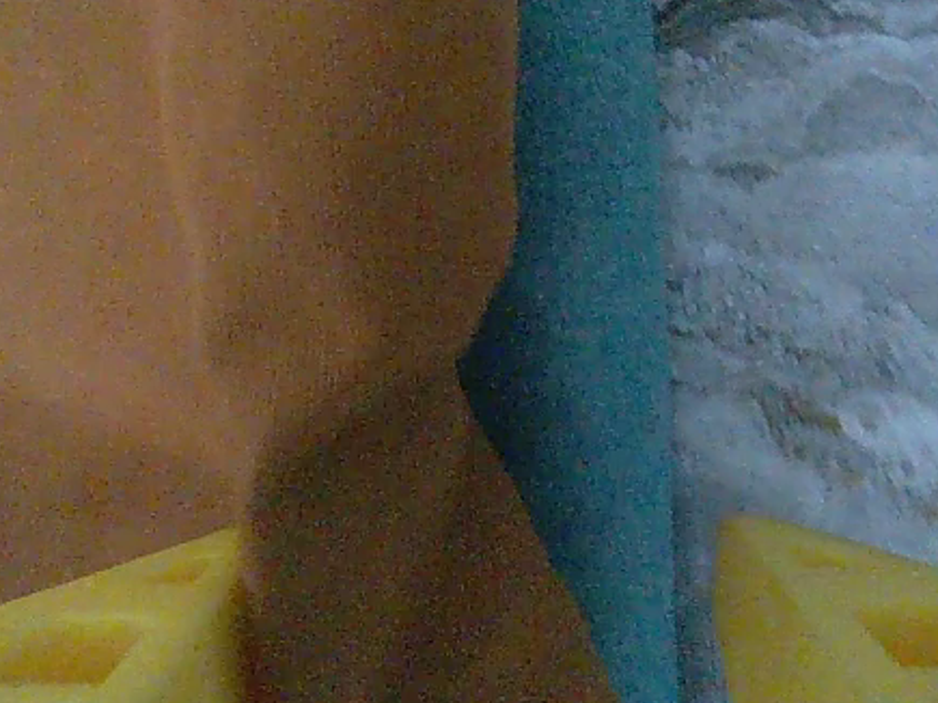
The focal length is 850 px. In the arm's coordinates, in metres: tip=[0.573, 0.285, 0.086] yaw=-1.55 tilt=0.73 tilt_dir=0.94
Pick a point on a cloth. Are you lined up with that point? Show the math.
Cloth: pixel (566, 371)
Spot straight below the gripper: (632, 484)
Offset right in the image ≈ -0.008 m
Offset up in the image ≈ 0.016 m
Image right, in the arm's axes = (cos(yaw), sin(yaw)) = (cos(-1.55), sin(-1.55)) = (0.021, -1.000)
Image up, in the arm's axes = (-sin(yaw), cos(yaw)) = (1.000, 0.021)
Move = offset right × image right + offset up × image up = -0.008 × (0.021, -1.000) + 0.016 × (1.000, 0.021) = (0.016, 0.008) m
New position = tip + move = (0.573, 0.285) + (0.016, 0.008) = (0.589, 0.293) m
Distance to move = √(0.016² + 0.008²) = 0.018 m
Lined up (within 0.02 m)? 0.018 < 0.02, so yes
